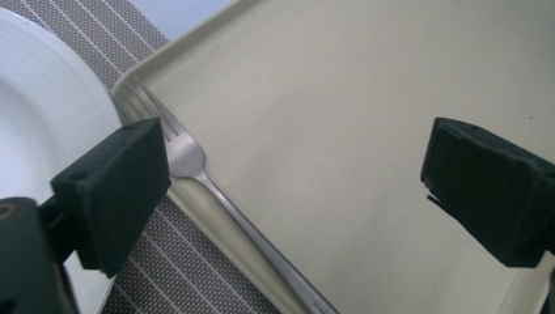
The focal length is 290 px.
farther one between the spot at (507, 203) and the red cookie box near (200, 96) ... red cookie box not visible
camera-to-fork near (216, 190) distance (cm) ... 16.1
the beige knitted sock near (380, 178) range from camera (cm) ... beige knitted sock not found
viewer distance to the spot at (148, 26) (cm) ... 18.8
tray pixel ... (365, 98)
